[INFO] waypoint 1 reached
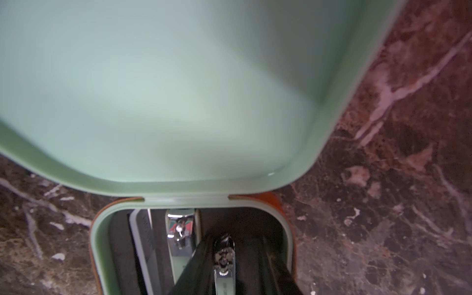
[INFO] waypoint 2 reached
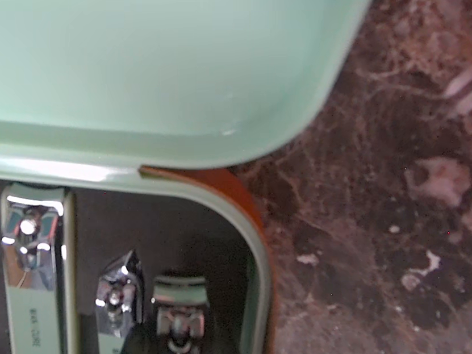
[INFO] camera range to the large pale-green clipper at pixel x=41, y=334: 9.8 cm
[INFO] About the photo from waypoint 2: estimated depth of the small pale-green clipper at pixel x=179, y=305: 9.7 cm
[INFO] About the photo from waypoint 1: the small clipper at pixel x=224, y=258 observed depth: 9.7 cm
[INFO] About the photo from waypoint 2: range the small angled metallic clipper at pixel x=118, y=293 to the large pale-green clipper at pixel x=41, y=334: 2.3 cm
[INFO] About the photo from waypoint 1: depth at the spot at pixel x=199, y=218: 9.5 cm
